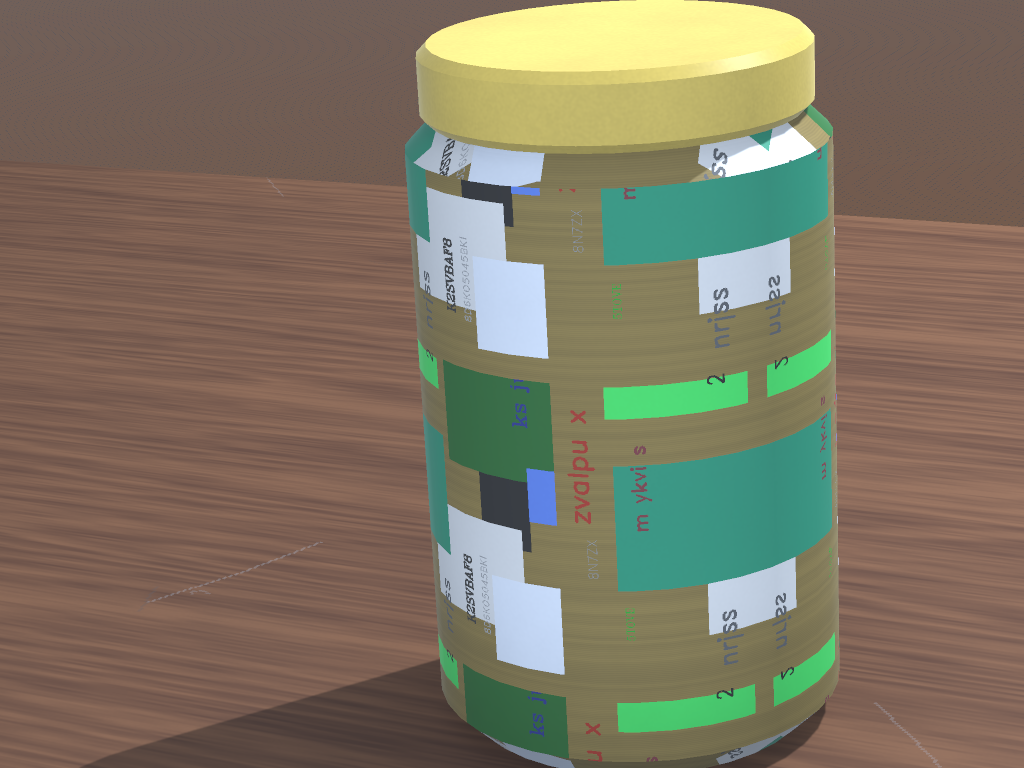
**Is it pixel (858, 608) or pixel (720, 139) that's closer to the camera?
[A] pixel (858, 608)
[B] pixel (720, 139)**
B

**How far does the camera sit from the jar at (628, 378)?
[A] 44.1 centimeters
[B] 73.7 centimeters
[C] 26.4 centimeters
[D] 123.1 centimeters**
A

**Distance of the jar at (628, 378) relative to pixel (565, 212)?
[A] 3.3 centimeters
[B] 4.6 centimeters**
A

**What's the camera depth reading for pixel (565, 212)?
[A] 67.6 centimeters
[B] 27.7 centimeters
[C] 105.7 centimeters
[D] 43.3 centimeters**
D

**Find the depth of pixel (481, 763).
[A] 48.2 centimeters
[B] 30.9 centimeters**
A

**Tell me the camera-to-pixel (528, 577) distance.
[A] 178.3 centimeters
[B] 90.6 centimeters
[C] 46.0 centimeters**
C

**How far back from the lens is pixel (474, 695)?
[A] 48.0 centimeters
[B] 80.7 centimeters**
A

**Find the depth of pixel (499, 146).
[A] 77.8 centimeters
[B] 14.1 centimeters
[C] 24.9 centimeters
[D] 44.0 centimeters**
D

